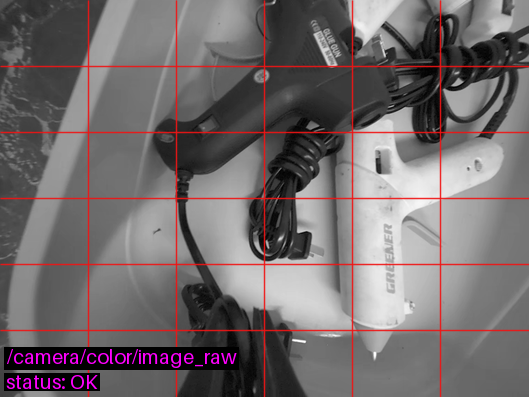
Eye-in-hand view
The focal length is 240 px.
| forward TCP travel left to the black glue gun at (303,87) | 8.7 cm |
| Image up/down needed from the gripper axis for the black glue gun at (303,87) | up |
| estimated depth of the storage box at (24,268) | 8.7 cm |
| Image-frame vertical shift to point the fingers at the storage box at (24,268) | up |
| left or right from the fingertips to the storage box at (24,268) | left |
